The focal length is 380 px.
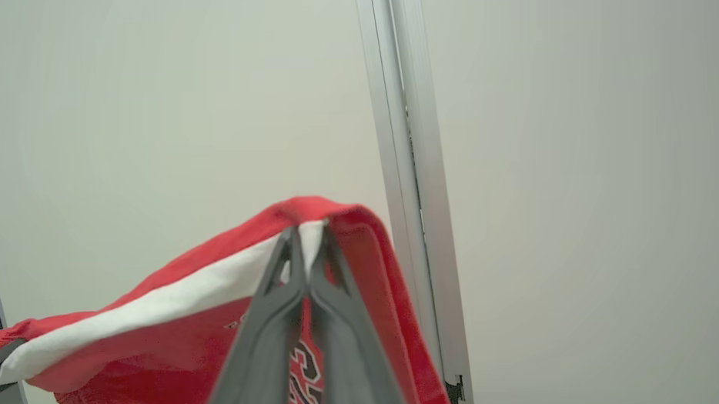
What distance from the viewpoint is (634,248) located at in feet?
1.387

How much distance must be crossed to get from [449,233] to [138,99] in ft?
1.727

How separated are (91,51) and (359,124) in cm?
49.9

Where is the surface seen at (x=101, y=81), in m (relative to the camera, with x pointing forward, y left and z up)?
(0.602, 0.442, 0.209)

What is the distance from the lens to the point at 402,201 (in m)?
0.497

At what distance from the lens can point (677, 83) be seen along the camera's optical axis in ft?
1.289

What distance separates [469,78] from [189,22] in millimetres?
406

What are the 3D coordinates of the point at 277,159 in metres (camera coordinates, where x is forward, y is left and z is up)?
(0.531, 0.117, 0.061)

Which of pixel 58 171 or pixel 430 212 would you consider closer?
pixel 430 212

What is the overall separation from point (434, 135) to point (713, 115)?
0.261 m

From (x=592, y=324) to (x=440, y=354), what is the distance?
0.178 meters

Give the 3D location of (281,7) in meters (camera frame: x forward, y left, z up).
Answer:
(0.501, 0.104, 0.260)

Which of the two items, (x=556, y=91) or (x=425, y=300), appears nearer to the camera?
(x=556, y=91)

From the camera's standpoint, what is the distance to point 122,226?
0.633 metres

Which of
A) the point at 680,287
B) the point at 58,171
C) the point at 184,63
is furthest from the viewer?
the point at 58,171

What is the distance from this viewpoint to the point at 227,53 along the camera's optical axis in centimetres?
53.1

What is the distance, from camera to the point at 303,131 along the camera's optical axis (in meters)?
0.516

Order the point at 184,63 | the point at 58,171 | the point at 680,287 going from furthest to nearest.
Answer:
1. the point at 58,171
2. the point at 184,63
3. the point at 680,287

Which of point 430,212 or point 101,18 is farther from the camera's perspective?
point 101,18

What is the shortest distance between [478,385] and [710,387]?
9.26 inches

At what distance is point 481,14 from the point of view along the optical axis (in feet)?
1.443

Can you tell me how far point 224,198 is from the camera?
0.564 metres

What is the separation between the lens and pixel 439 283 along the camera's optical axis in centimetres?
49.4
